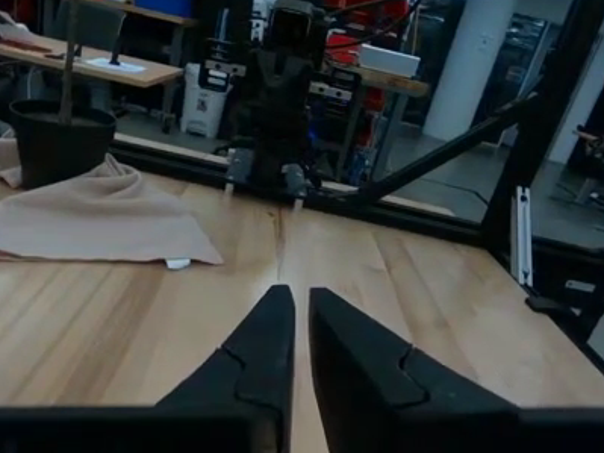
Distance of the spot at pixel column 563, row 284 from the lens? I need it in feet. Just the number. 2.7
What's the 3D distance the spot at pixel column 364, row 124 to the spot at pixel column 202, row 11? I need it in feet. Just the number. 8.0
Depth estimate for the spot at pixel column 202, row 11, please. I need it in feet. Just the number. 16.6
Can you tell how far the spot at pixel column 459, row 31 is from the camera? I need it in feet. Just the number. 17.4
depth of the spot at pixel column 510, row 287
I need it in feet. Just the number. 2.2
Does the spot at pixel column 295, row 62 or the spot at pixel column 364, row 124 sit farther from the camera? spot at pixel column 364, row 124
depth of the spot at pixel column 380, row 131
I need it in feet. Just the number. 11.0
Roughly how far is the spot at pixel column 563, row 284 from the spot at pixel column 295, row 62 in the actual scene? I need it in feet. Just the number. 1.9
